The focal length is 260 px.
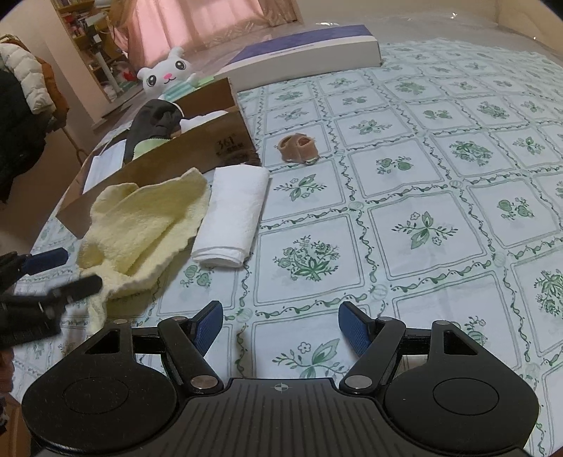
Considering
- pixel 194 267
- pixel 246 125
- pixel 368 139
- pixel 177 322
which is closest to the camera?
pixel 177 322

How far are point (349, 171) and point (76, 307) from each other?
37.3cm

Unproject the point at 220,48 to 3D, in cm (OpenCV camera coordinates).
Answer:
(-39.7, -130.5, 137.4)

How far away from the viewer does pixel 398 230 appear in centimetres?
19.4

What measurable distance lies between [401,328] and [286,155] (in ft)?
0.82

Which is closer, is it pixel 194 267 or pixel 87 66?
pixel 194 267

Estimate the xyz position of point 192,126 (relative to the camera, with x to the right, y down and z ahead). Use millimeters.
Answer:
(-129, -172, 345)

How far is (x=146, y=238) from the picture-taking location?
230mm

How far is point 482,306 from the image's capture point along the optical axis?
0.445 feet

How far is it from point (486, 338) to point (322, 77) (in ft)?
1.59

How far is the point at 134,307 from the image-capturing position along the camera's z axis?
23.3 cm

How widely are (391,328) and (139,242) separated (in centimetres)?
22.7

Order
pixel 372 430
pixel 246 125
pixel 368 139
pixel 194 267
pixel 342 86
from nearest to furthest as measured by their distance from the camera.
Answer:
pixel 372 430 < pixel 194 267 < pixel 368 139 < pixel 246 125 < pixel 342 86

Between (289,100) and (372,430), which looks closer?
(372,430)

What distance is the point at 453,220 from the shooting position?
0.18 m

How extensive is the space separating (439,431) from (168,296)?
23.8 cm

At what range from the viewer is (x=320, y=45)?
0.41 metres

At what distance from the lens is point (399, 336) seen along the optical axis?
0.257 feet

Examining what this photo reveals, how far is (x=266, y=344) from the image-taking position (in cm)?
17.6

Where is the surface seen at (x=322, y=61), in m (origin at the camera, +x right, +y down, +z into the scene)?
(0.083, -0.357, 0.423)

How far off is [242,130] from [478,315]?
31.2 centimetres

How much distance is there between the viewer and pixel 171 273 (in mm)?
246

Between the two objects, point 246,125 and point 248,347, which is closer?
point 248,347
